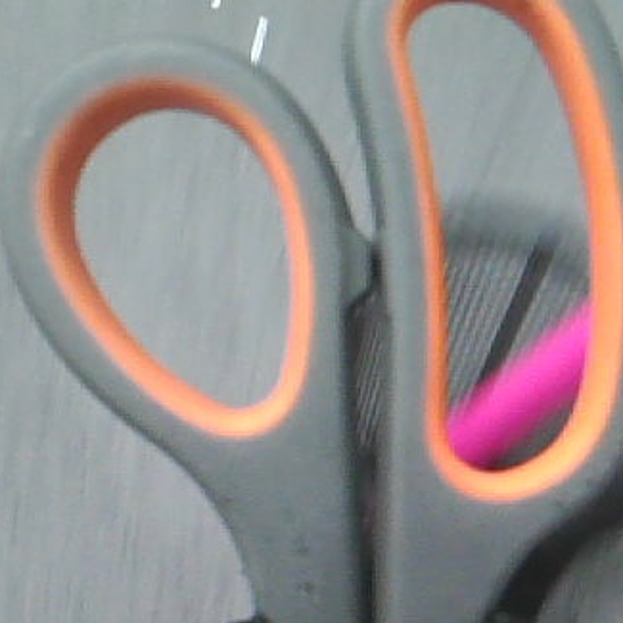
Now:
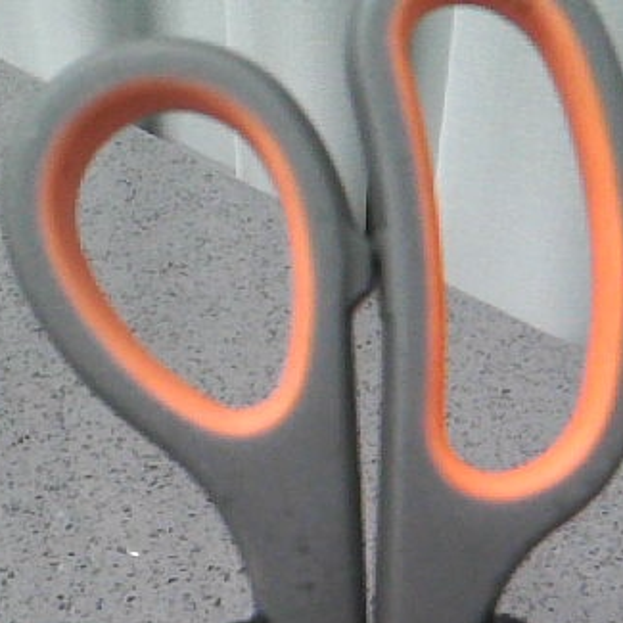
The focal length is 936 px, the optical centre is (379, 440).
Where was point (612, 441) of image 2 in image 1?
moved
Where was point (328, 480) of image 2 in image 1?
moved
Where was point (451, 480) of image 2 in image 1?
moved
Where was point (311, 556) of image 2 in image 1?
moved
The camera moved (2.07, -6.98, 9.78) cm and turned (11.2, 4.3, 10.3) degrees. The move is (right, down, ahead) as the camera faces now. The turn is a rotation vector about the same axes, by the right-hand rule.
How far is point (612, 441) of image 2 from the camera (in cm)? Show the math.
In image 1: it moved, so can't triangulate
Estimated depth ≈ 11.3 cm
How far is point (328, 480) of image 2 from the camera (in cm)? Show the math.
In image 1: it moved, so can't triangulate
Estimated depth ≈ 11.0 cm
